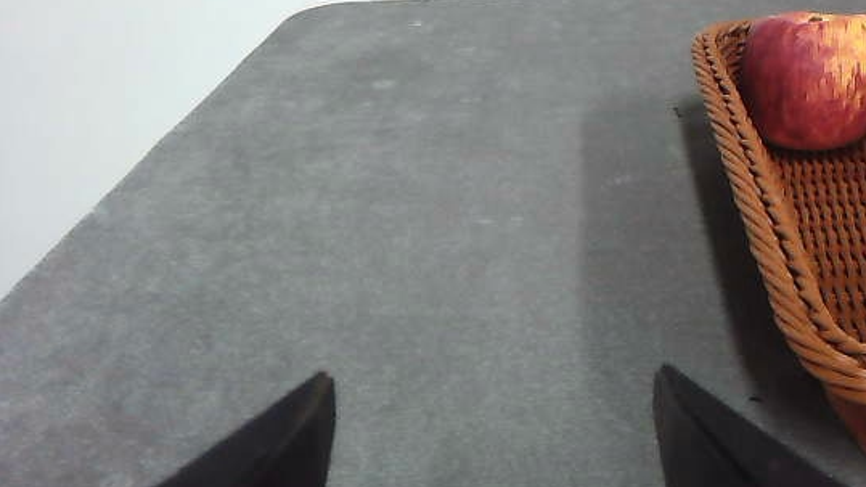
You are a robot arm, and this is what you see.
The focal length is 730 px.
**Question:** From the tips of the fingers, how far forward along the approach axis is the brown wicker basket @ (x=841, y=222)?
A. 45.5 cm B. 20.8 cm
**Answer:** B

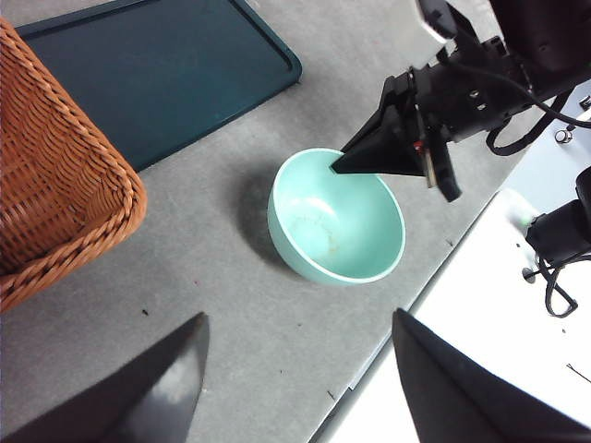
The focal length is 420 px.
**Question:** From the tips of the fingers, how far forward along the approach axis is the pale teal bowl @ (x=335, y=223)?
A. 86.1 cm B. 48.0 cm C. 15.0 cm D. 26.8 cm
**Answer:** D

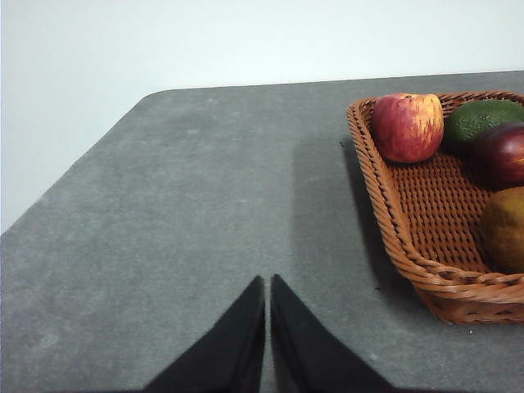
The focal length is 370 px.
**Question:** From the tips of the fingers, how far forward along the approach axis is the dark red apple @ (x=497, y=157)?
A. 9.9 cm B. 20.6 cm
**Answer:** B

